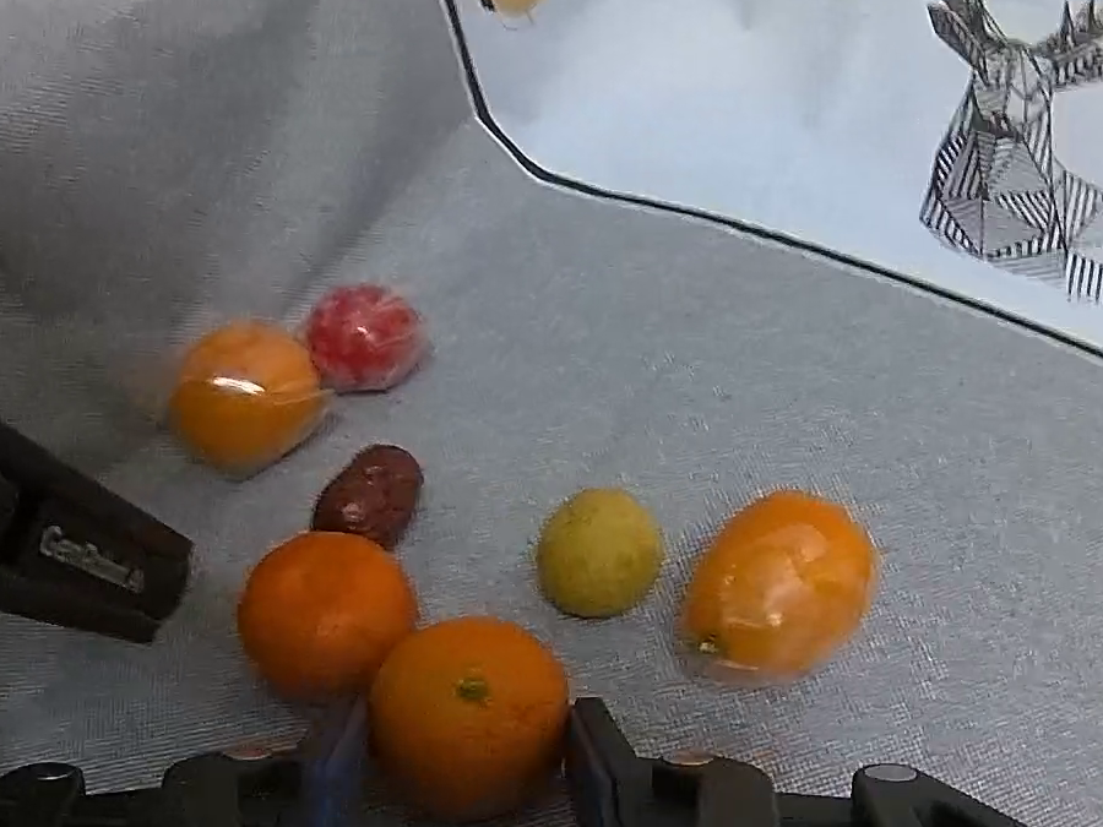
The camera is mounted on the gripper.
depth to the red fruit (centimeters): 24.8
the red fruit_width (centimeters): 3.2
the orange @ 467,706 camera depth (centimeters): 13.7
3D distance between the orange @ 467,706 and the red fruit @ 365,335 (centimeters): 13.7
